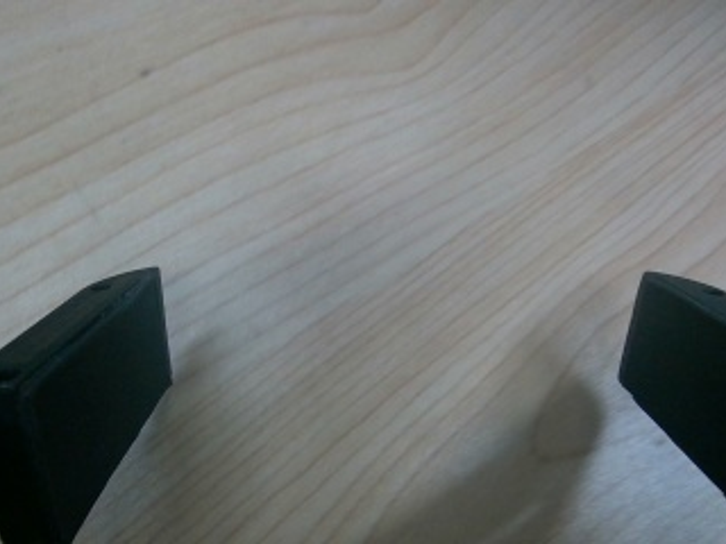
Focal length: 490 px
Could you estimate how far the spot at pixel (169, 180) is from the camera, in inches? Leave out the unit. 5
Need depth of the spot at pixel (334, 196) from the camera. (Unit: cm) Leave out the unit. 12
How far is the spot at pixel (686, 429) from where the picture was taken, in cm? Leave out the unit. 8
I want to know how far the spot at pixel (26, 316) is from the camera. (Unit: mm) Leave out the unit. 106
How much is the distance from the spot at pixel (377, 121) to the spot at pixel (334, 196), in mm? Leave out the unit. 27
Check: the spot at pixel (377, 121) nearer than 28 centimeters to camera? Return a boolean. true
